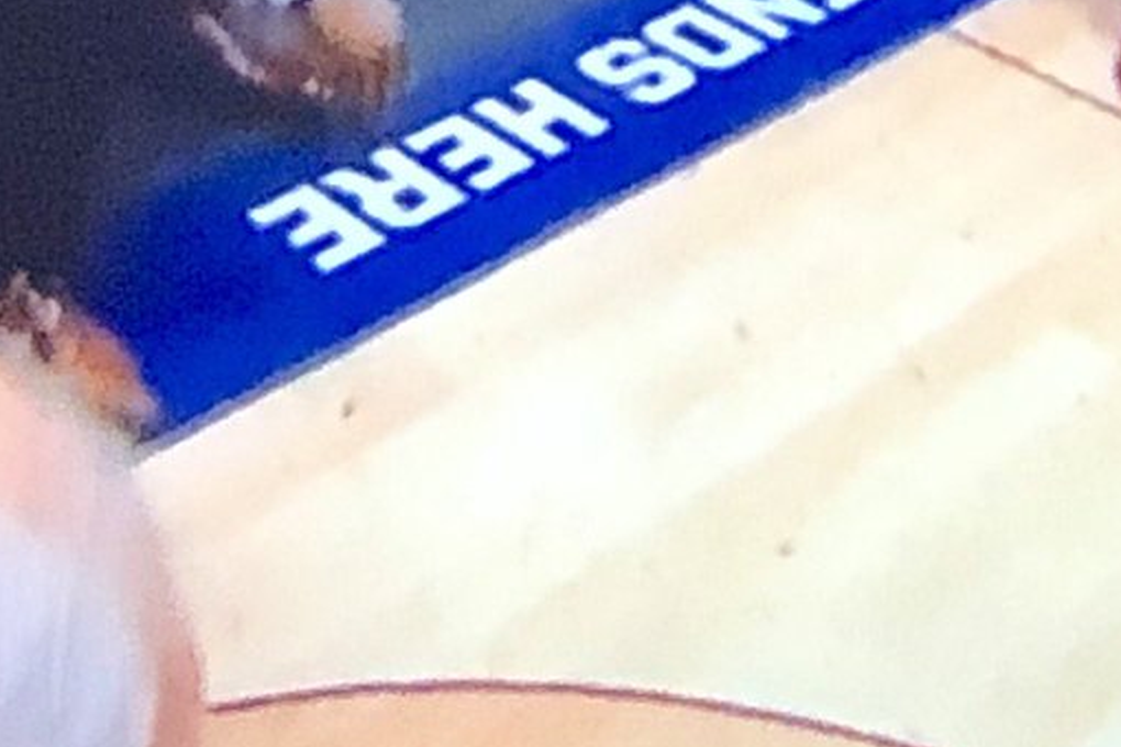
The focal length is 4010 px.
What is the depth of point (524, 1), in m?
4.490
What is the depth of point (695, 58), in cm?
462.2
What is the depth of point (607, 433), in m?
4.300
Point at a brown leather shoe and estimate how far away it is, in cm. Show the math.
Position in the image: (80, 354)
Edge pixels: (5, 288), (157, 425)
Size in the image = sqrt((157 - 5)**2 + (425 - 288)**2) = 205 px
Real size ~ 21.0 cm
Depth = focal length * real size / size in the image = 4010 * 21.0 / 205 = 410.8 cm
